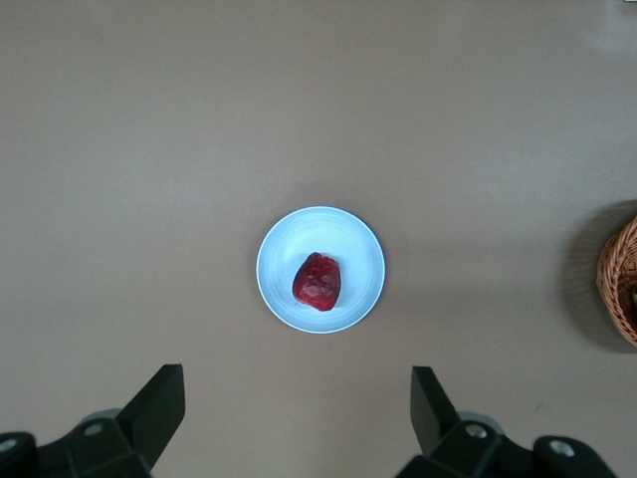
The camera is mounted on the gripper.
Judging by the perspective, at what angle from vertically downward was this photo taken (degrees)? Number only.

4

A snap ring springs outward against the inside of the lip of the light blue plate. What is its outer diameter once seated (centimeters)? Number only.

18.1

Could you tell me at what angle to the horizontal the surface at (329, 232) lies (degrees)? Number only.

4

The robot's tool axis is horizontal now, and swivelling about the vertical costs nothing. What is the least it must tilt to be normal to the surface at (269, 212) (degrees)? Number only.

90

